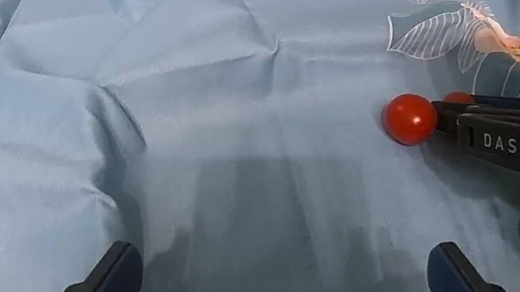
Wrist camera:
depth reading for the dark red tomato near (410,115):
20.6cm.
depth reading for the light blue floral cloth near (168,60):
20.6cm.
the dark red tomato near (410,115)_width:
3.1cm.
